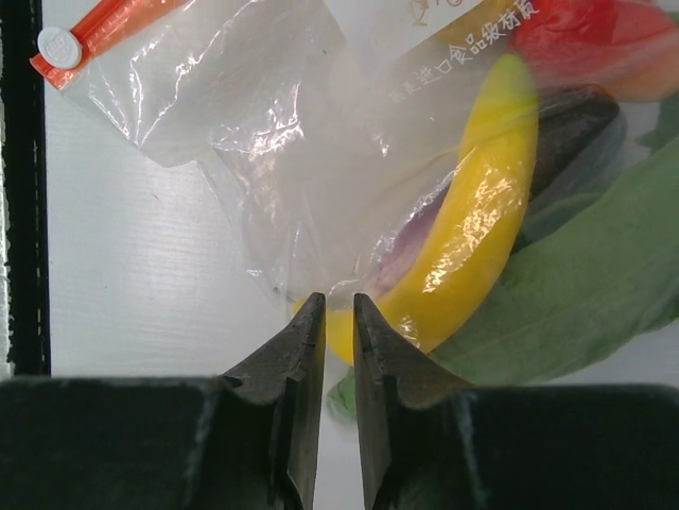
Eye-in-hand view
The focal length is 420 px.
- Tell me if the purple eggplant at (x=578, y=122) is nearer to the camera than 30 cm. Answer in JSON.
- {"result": true}
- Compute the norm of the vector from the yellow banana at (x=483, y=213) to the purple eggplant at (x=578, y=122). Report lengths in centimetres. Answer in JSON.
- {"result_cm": 4.6}
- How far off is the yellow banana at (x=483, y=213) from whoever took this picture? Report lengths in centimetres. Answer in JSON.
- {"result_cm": 16.0}
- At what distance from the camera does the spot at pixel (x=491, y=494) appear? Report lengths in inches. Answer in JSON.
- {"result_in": 1.1}
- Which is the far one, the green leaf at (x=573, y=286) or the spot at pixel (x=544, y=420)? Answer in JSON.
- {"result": "green leaf at (x=573, y=286)"}
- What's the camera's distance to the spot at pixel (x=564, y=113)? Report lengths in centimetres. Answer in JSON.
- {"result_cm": 15.2}
